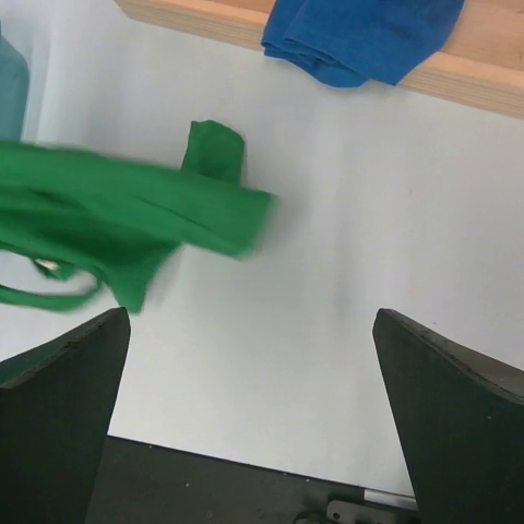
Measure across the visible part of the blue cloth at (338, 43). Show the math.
True size: about 16.4 cm
Edge pixels: (263, 43), (443, 43)
Size in the image = 443 - 263 = 180 px
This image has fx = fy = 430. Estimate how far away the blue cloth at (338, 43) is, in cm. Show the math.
Depth = focal length * true size / size in the image = 430 * 16.4 / 180 = 39.2 cm
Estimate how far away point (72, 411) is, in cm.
10.4
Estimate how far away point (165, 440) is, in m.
0.47
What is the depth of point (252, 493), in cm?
43.6
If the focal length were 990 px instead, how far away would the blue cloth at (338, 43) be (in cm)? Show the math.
Depth = focal length * true size / size in the image = 990 * 16.4 / 180 = 90.2 cm
